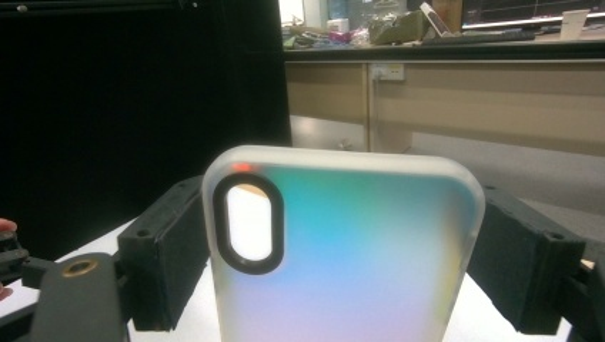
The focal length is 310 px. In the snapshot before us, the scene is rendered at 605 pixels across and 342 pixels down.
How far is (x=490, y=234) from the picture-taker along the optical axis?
8.1 centimetres

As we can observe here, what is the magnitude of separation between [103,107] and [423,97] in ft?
4.521

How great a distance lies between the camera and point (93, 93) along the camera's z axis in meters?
1.056

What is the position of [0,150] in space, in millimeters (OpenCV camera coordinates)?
(-860, -60, 879)

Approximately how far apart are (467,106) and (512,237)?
61.54 inches

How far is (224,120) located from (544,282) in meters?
1.598

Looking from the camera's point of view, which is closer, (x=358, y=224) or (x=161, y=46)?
(x=358, y=224)

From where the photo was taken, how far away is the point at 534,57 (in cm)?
86.2

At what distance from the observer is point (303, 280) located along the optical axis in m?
0.076

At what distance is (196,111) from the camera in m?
1.420

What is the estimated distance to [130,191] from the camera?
1221 mm

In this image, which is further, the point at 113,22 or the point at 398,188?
the point at 113,22

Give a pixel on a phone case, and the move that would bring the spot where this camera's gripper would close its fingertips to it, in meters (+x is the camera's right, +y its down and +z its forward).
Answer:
(343, 250), offset (0.001, 0.012, -0.041)

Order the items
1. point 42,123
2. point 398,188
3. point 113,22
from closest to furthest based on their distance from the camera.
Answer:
point 398,188 < point 42,123 < point 113,22

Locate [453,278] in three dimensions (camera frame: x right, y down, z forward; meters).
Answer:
(0.035, 0.025, 0.073)

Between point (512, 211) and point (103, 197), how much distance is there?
1.324 meters

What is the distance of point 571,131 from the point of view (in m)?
1.240

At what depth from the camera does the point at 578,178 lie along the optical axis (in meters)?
1.668
